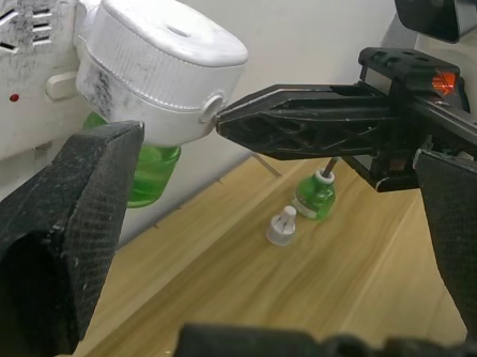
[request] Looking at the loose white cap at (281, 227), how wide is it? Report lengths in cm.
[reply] 2.5 cm
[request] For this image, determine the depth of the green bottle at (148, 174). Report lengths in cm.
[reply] 17.8 cm
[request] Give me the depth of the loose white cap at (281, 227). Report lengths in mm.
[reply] 415 mm
